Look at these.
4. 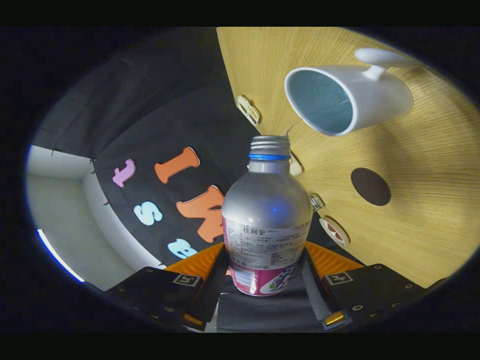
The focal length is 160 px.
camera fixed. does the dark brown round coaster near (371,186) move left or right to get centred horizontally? left
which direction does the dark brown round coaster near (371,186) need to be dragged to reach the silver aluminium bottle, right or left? left
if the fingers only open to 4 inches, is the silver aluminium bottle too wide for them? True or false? false
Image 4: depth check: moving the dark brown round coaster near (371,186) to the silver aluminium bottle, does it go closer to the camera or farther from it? closer
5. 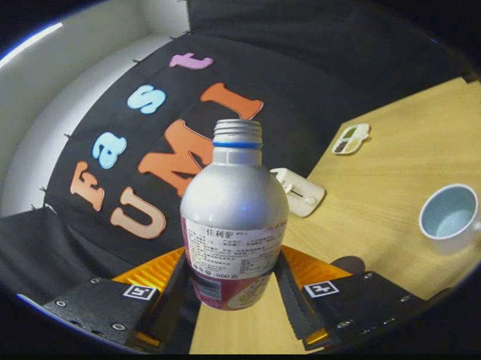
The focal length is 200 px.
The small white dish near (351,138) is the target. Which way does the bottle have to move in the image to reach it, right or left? right
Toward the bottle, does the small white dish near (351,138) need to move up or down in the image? down
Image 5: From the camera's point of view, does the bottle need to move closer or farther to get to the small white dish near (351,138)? farther
